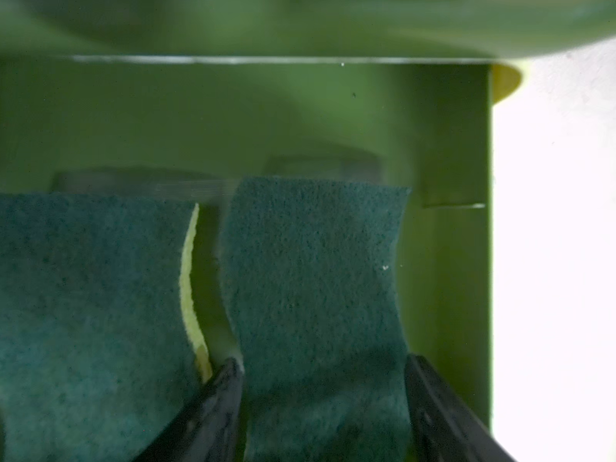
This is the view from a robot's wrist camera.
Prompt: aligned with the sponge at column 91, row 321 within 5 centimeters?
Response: No

